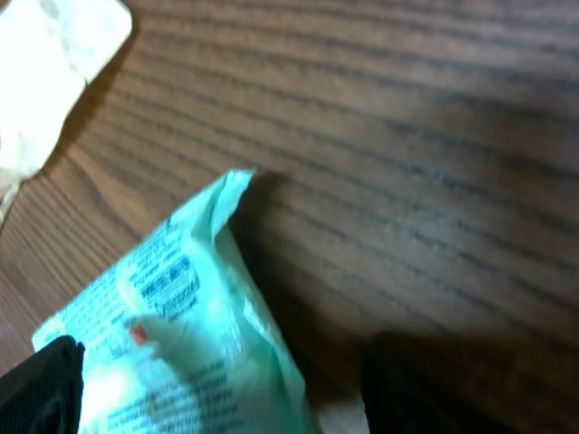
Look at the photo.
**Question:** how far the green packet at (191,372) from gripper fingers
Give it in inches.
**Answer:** 0.4 inches.

